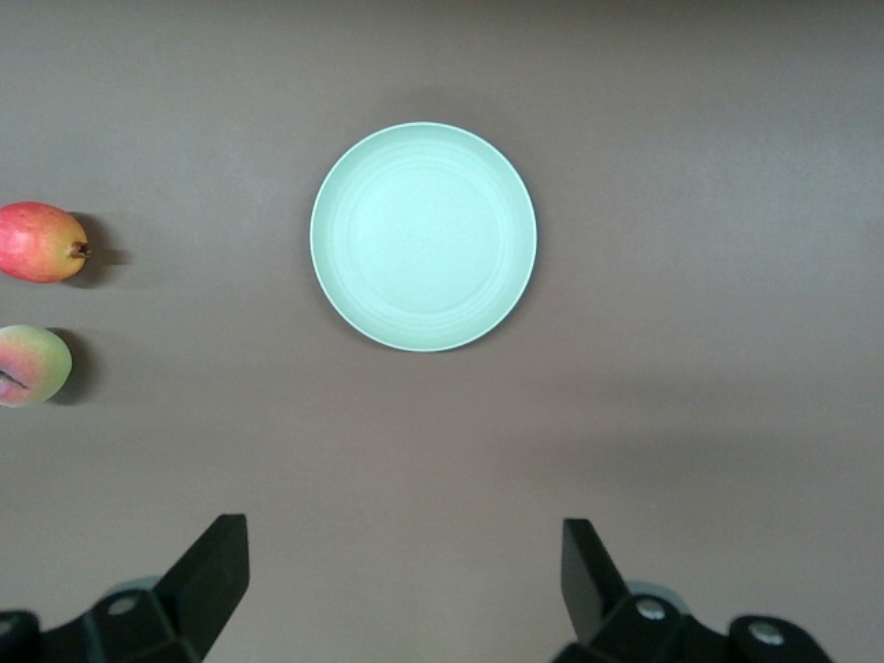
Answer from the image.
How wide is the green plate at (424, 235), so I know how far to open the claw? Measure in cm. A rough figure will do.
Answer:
23 cm
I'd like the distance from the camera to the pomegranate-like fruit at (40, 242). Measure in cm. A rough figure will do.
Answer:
50 cm
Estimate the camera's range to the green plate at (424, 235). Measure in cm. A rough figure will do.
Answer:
55 cm
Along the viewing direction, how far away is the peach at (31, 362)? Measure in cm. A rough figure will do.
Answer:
52 cm
